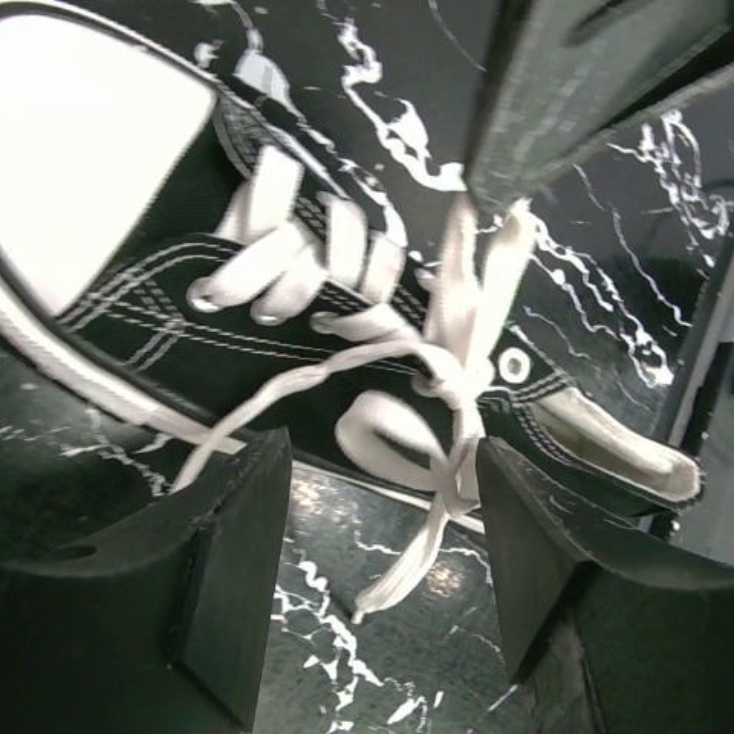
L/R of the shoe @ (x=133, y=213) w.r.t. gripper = left
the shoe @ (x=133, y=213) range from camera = 137 millimetres
